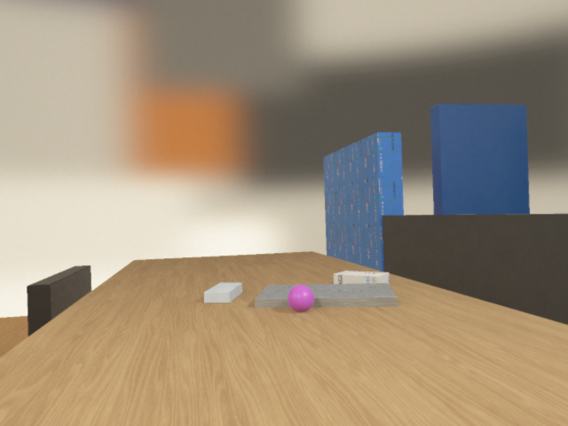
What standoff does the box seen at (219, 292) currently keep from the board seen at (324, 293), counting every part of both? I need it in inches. 2.0 inches.
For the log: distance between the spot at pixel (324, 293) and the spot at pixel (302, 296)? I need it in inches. 3.8 inches.
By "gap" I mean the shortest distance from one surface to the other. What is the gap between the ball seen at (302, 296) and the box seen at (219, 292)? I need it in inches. 5.0 inches.
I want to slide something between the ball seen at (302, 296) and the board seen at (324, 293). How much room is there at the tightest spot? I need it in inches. 0.5 inches.
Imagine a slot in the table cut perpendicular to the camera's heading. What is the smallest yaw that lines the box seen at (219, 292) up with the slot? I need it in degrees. 83 degrees.
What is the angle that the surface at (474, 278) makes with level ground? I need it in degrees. 90 degrees.
